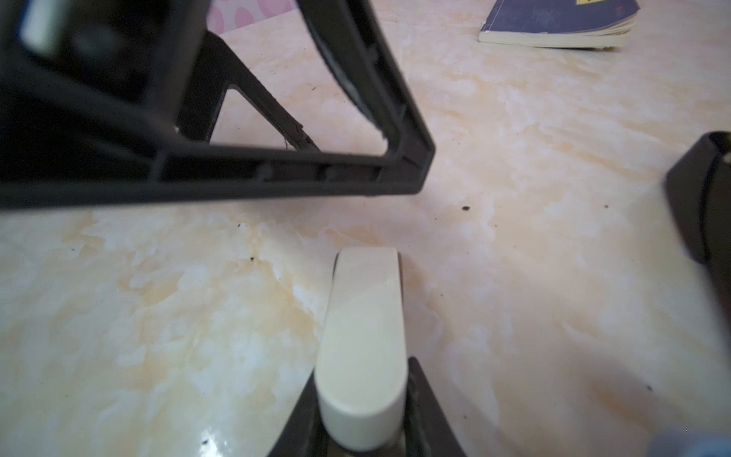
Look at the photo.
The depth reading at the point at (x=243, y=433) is 9 cm.
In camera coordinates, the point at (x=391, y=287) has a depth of 8 cm.
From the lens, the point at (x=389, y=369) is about 6 cm away.
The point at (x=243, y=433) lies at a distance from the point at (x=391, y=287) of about 7 cm.
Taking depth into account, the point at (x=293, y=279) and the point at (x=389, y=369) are 8 cm apart.
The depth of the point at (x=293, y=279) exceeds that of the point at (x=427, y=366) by 3 cm.
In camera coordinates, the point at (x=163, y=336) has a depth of 12 cm.
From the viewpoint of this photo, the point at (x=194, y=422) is 10 cm away.
